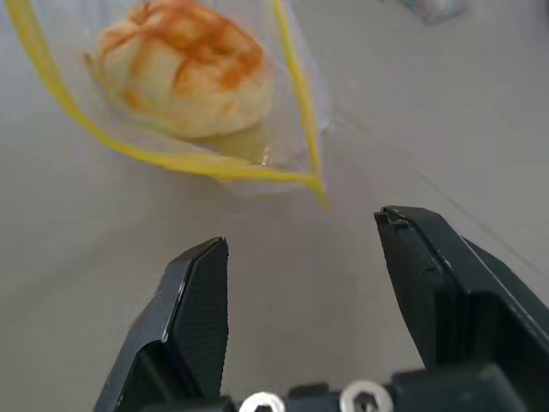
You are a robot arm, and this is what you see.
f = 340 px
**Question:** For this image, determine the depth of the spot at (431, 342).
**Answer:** 6.7 cm.

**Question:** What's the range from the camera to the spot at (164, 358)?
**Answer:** 6.2 cm.

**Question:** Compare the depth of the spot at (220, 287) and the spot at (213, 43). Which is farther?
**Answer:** The spot at (213, 43).

